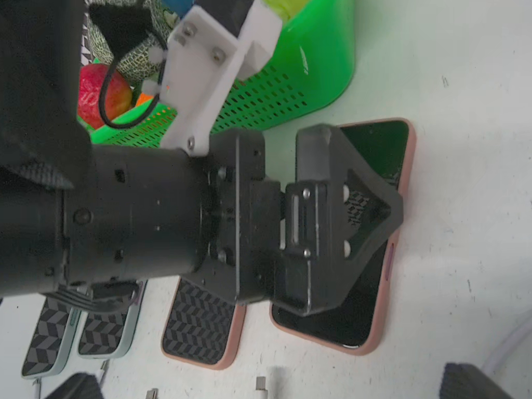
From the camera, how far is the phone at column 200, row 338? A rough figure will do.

Roughly 25 cm

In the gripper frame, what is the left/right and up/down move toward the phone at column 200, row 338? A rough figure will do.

Left: 3 cm / down: 12 cm

